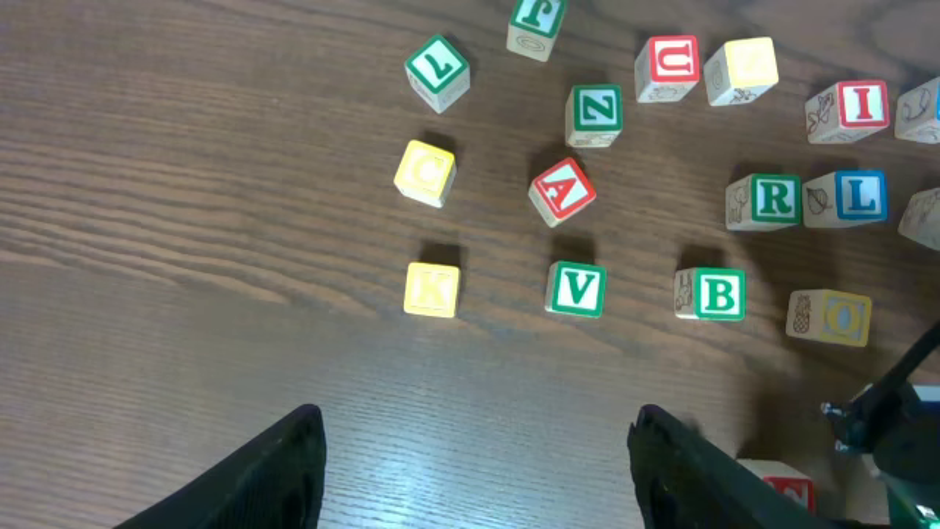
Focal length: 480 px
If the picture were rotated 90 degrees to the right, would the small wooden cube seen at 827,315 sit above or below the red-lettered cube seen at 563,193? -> Below.
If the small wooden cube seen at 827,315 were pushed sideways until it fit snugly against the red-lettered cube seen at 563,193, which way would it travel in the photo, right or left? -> Left.
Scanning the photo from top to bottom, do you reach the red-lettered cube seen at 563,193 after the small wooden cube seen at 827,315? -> No.
